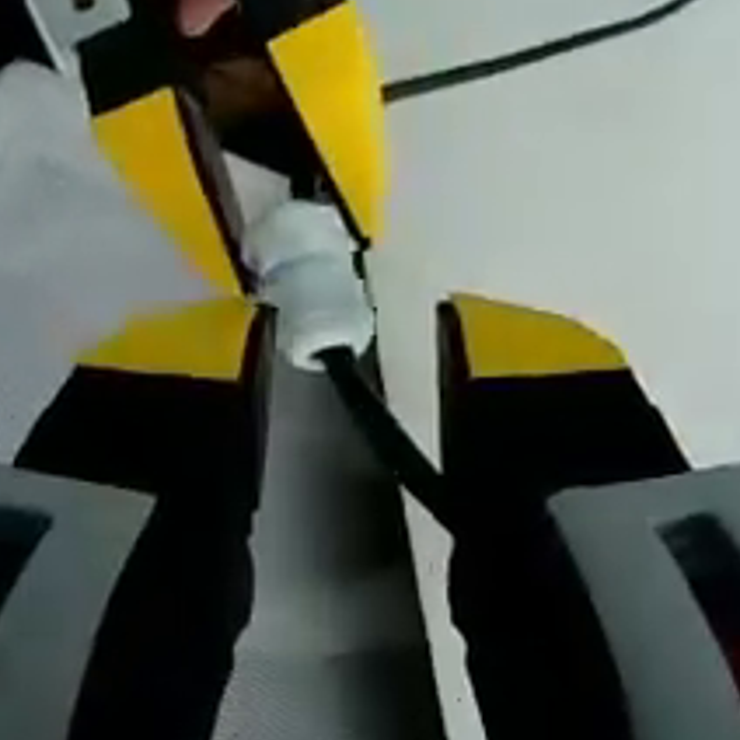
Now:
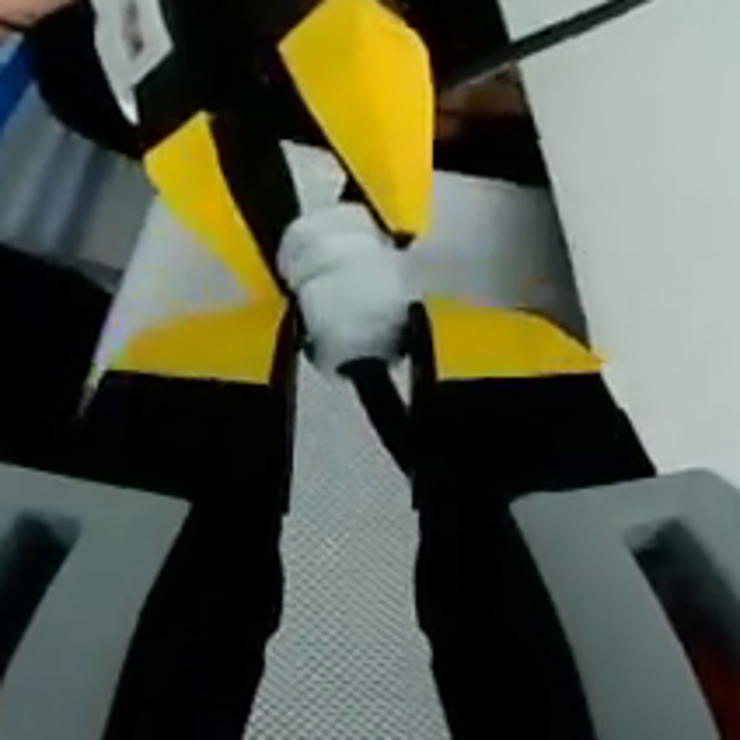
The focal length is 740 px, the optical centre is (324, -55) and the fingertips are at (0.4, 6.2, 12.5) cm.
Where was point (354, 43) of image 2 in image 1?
[349, 65]
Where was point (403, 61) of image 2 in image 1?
[372, 86]
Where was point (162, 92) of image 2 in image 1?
[112, 55]
